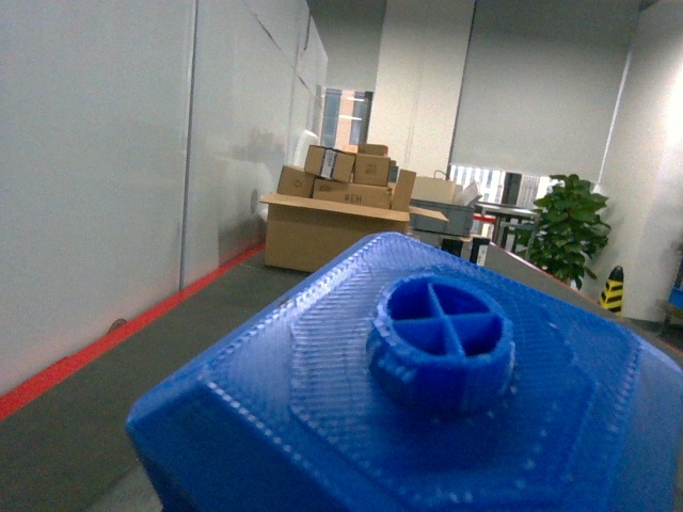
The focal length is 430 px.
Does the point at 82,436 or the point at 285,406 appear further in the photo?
the point at 82,436

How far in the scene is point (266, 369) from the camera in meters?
0.07

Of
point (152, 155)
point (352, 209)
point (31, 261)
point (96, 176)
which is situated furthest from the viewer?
point (352, 209)

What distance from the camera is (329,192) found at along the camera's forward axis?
1453 millimetres

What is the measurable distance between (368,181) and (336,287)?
4.601 feet

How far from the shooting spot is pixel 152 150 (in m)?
0.92

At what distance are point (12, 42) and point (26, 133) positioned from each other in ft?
0.37

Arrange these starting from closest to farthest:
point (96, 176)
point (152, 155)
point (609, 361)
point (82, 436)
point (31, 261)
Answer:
point (609, 361), point (82, 436), point (31, 261), point (96, 176), point (152, 155)

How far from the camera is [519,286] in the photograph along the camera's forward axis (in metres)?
0.09

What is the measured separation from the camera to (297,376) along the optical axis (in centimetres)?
7.1

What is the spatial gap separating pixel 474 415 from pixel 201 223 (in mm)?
1260

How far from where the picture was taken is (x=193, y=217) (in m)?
1.17

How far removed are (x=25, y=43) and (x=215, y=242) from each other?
0.83 metres

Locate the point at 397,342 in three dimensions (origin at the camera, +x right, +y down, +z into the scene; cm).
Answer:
(0.7, 1.2, 6.8)

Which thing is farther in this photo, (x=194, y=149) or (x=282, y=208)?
(x=282, y=208)

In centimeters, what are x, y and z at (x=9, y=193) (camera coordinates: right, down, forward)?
(-45.8, -10.0, 57.1)

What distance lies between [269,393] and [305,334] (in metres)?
0.01

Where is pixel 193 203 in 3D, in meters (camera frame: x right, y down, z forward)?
(-0.423, -0.174, 1.158)

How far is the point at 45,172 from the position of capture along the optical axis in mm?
627

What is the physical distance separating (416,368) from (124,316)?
96.2 cm

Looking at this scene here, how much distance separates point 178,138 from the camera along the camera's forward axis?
102.4 cm

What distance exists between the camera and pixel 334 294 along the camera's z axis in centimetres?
9.0
